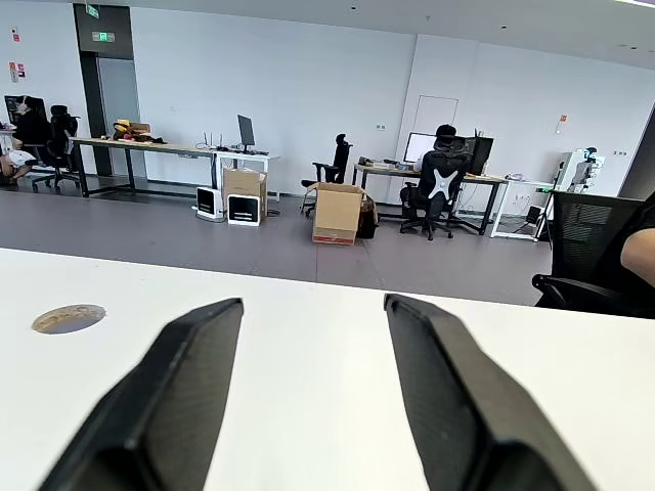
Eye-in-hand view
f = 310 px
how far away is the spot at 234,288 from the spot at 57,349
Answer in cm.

Best guess: 18.3 cm.

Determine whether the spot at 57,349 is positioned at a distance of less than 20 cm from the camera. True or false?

False.

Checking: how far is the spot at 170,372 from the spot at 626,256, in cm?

Around 105.8 cm.

